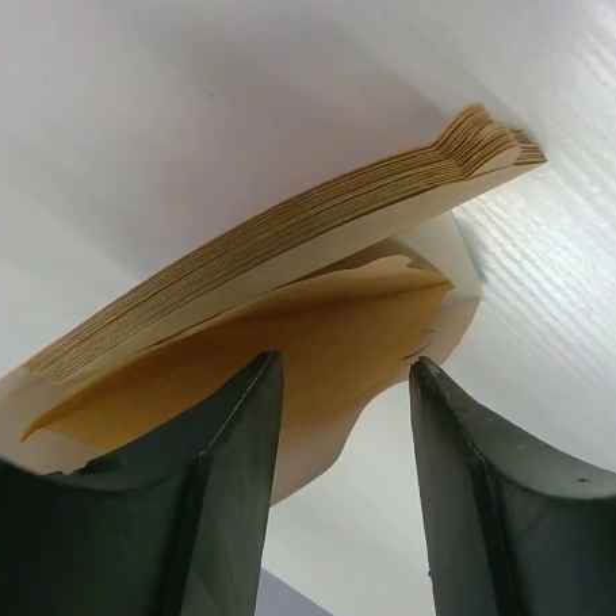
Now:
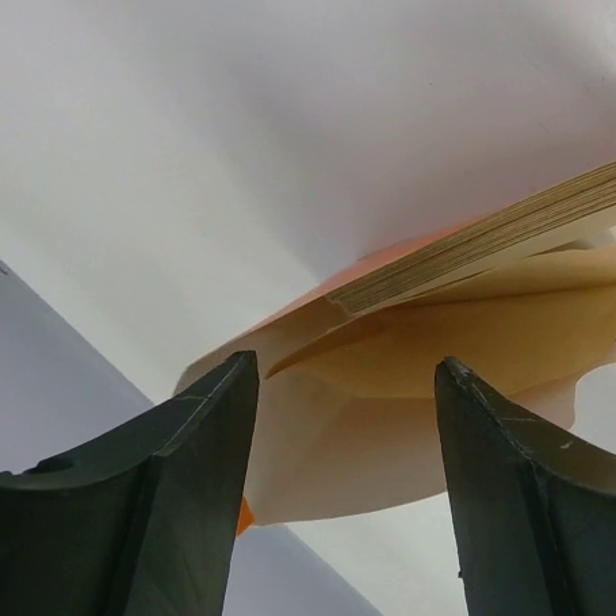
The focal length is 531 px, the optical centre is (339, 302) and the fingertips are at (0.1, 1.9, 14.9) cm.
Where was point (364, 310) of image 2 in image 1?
[73, 374]
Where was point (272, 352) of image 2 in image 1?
[21, 416]
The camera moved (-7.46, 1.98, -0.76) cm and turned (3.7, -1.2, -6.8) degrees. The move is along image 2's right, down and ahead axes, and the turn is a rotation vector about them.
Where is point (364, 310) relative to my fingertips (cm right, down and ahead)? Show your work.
Same point in image 1: (73, 374)
Lens distortion: small
Without the rotation = (73, 374) rotated by (-3.7, 1.2, 6.8) degrees = (76, 377)
Disparity in x = 76 - 364 = -288 px
Pixels from centre = 76 - 339 = -263 px
Depth = (focal length * move right - pixels from centre * move ahead) / disparity = (531 * (-7.46) - (-263) * (-0.76)) / (-288) = (-3961.26 - 199.88) / (-288) = -4161.14 / (-288) = 14.4 cm
Right of the camera = (x - centre x) * depth / focal length = (364 - 339) * 14.4 / 531 = 0.7 cm
Down from the camera = (y - centre y) * depth / focal length = (310 - 302) * 14.4 / 531 = 0.2 cm
From the fingertips = (right, down, depth) - fingertips = (0.7, 0.2, 14.4) - (0.1, 1.9, 14.9) = (0.6, -1.7, -0.5) cm
Between the fingers? maybe
